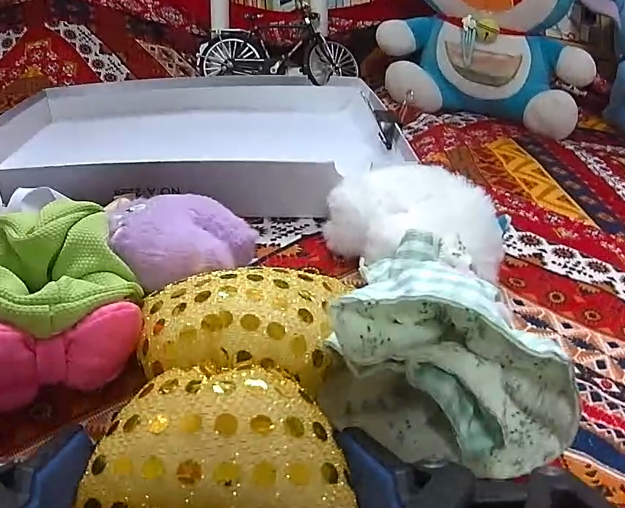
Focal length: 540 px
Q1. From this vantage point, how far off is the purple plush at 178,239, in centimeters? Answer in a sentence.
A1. The purple plush at 178,239 is at a depth of 20.8 cm.

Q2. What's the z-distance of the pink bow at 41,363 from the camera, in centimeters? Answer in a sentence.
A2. Seen from the camera, the pink bow at 41,363 lies at a depth of 15.0 cm.

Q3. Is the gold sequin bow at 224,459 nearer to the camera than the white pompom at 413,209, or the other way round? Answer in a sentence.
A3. The nearer to the camera, of the white pompom at 413,209 and the gold sequin bow at 224,459, is the gold sequin bow.

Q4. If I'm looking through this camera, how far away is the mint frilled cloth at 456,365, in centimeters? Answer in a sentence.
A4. The estimated depth of the mint frilled cloth at 456,365 from the camera is 13.5 cm.

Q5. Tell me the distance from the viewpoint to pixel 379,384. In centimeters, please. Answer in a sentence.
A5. Pixel 379,384 appears at a camera distance of 14.1 cm.

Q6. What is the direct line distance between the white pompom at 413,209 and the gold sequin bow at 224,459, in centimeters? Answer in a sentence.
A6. The 3D distance between the white pompom at 413,209 and the gold sequin bow at 224,459 comes to 15.4 cm.

